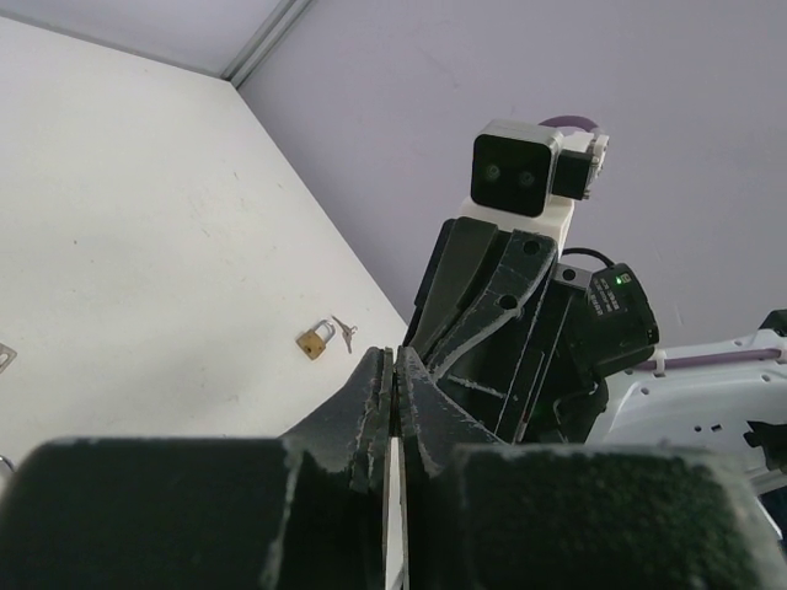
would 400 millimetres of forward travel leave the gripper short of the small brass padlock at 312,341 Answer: no
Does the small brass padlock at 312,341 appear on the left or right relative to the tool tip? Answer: Easy: left.
